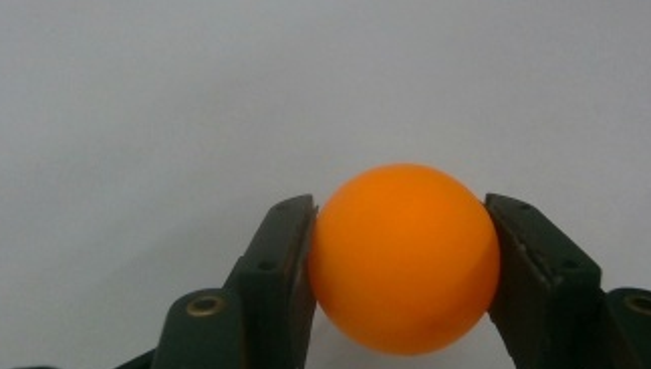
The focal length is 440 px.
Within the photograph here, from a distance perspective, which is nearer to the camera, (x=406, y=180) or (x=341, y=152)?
(x=406, y=180)

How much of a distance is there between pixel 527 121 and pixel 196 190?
14.4 cm

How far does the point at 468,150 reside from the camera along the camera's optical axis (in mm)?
181

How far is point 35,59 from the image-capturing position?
0.184 metres

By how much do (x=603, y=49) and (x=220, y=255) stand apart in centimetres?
22.2

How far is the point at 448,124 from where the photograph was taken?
187 millimetres

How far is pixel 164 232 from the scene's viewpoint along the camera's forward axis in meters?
0.150

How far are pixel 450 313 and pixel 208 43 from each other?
169 millimetres

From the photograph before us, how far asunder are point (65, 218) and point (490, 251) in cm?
13.6

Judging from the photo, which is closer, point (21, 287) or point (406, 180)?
point (406, 180)

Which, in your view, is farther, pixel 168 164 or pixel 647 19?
pixel 647 19

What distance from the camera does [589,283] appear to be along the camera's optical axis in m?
0.062

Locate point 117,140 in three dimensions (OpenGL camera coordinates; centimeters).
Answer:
(-7.6, 1.6, -16.7)

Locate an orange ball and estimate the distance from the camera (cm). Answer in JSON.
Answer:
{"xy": [404, 259], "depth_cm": 6.6}

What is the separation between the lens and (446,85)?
0.200 m

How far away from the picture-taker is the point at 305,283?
83mm

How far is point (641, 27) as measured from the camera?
0.791 ft

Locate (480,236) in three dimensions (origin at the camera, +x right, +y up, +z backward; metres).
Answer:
(0.026, -0.009, -0.072)
